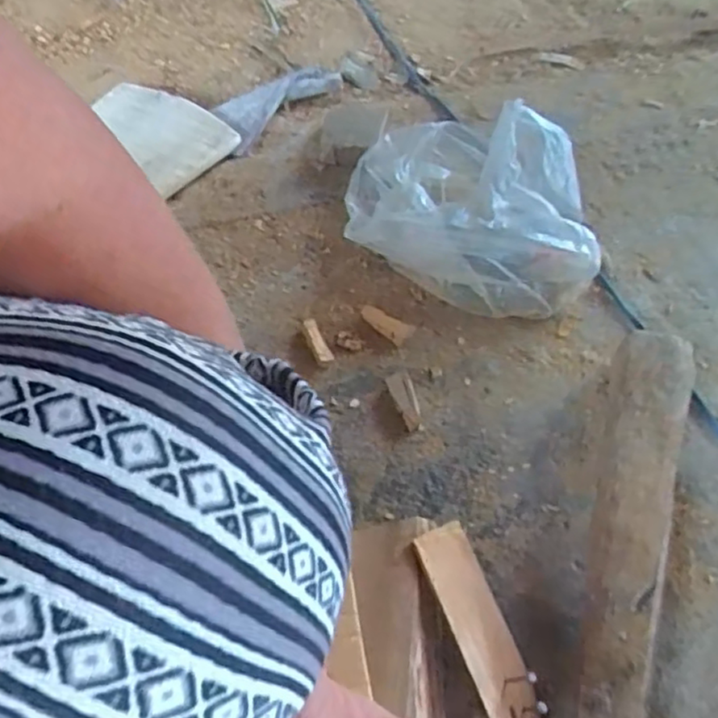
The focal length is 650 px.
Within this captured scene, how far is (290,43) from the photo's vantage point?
816 mm

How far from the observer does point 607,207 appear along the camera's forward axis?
0.655 meters

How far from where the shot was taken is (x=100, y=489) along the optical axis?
110 millimetres

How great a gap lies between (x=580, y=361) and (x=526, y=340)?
0.158 feet

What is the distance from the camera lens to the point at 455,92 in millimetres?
755

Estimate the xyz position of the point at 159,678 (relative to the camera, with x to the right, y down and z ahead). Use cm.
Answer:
(-3.3, 5.2, 10.6)

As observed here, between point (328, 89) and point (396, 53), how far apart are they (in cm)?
11.7

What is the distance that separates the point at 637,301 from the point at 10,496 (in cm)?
58.1

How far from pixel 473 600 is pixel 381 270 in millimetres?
299

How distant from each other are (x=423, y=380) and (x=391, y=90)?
1.278 ft

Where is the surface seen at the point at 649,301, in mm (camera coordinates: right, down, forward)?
(265, -53, 591)

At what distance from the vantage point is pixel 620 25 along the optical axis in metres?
0.835

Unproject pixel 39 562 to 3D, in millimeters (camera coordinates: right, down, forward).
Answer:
(-51, 33, 104)

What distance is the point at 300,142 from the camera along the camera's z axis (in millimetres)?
686

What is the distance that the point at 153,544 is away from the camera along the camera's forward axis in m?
0.109

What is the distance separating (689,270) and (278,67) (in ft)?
1.682

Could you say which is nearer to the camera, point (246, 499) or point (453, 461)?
point (246, 499)

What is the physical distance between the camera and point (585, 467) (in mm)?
507

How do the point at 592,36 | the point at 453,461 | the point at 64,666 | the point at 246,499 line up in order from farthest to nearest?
the point at 592,36
the point at 453,461
the point at 246,499
the point at 64,666

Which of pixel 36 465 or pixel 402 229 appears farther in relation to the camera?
pixel 402 229

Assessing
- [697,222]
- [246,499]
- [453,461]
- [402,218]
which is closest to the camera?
[246,499]

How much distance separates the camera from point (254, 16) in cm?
83.4

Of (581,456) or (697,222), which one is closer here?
(581,456)
